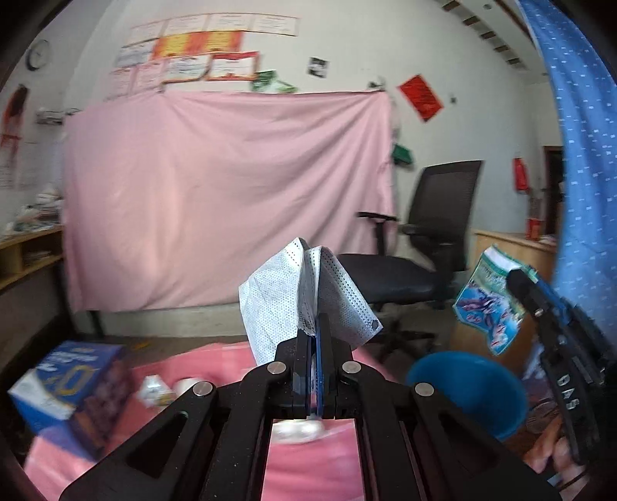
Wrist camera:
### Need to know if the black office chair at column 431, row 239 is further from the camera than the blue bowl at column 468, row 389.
yes

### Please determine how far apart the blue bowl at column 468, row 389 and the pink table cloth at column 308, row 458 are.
roughly 438 millimeters

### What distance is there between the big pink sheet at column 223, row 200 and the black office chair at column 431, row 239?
roughly 924 millimeters

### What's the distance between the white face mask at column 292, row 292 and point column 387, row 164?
roughly 1284 millimeters

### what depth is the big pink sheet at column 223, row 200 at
roughly 1076 millimeters

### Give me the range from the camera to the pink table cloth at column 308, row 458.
roughly 184 millimeters

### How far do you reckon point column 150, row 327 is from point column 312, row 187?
roughly 1229 millimeters

